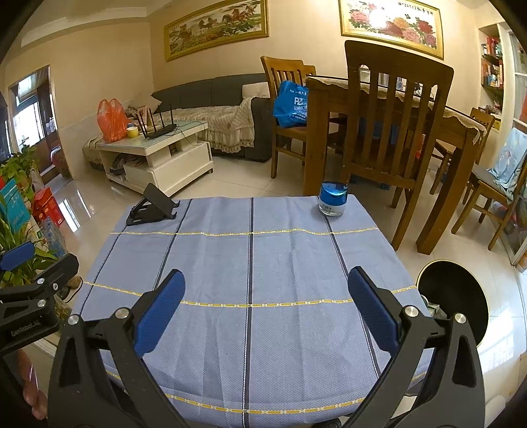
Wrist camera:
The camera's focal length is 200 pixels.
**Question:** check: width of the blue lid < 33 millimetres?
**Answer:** no

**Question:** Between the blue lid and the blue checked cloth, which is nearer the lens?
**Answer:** blue checked cloth

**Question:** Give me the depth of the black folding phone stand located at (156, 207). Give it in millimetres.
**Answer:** 429

